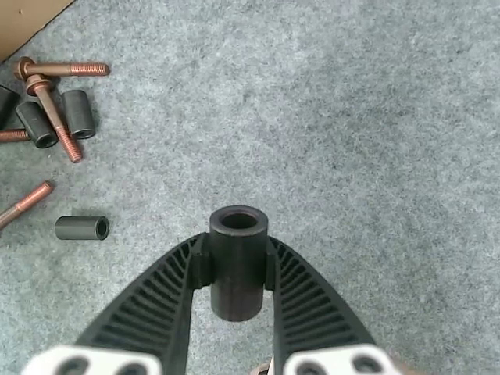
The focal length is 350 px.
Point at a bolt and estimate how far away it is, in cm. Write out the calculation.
Position in the image: (39, 86)
Opposite edges: (31, 75), (81, 153)
Size in pixels = sqrt((81 - 31)^2 + (153 - 75)^2) = 93 px
Physical size: about 7.2 cm
Distance = focal length * physical size / size in pixels = 350 * 7.2 / 93 = 27.1 cm
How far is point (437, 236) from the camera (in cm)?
23.1
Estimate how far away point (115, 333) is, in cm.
8.2
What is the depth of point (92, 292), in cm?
26.7
